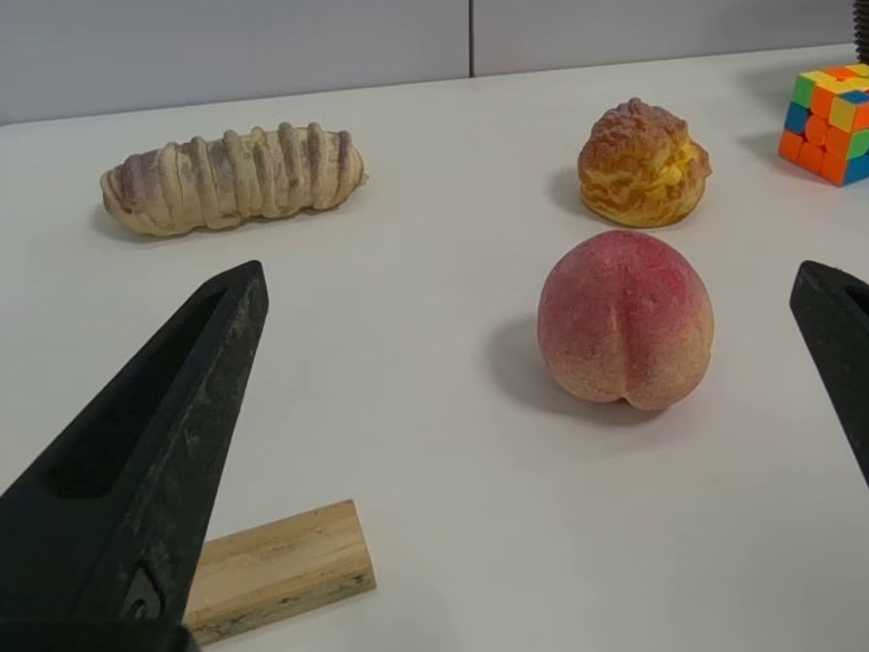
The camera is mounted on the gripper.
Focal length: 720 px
Input: Not the pixel distance, the real one: how far is the shell at pixel (x=199, y=184) from the small wooden block at pixel (x=288, y=566)?
[a] 123 mm
[b] 59 mm
[c] 254 mm
[d] 29 mm
Output: [c] 254 mm
Input: Estimate the shell at pixel (x=199, y=184)'s real width, not how big it looks in the image.
[a] 56 mm
[b] 112 mm
[c] 79 mm
[d] 40 mm
Output: [a] 56 mm
Input: Please identify which of the small wooden block at pixel (x=288, y=566) and the shell at pixel (x=199, y=184) is nearest the camera.
[a] the shell
[b] the small wooden block
Output: [b] the small wooden block
